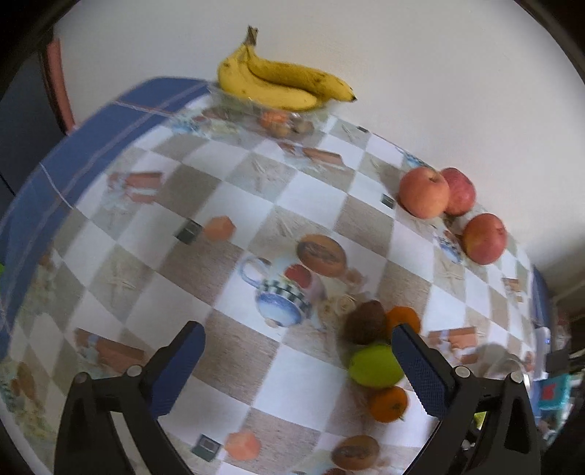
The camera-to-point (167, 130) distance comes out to 26.1 cm.
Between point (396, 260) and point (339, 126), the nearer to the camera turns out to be point (396, 260).
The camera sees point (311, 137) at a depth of 30.5 cm.
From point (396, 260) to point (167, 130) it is 36.5 cm.
